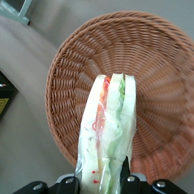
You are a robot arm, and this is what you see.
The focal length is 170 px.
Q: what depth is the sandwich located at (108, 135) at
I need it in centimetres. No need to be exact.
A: 13
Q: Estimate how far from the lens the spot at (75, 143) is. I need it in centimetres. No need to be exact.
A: 35
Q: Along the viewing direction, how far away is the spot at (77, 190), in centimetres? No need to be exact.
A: 10
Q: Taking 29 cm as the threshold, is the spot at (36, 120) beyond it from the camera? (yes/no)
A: Yes.
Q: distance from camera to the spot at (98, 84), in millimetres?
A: 167
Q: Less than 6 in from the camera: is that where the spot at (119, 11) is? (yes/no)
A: No.
